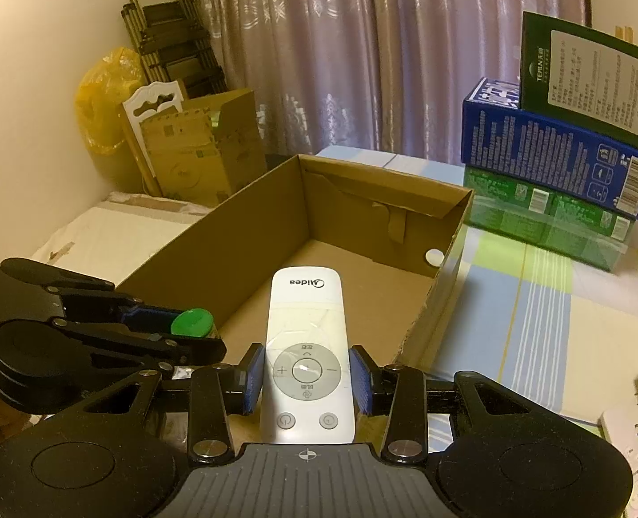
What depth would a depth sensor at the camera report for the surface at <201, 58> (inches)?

61.2 in.

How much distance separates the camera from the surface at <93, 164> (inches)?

50.9 in.

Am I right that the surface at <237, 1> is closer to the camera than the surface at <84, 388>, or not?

No.

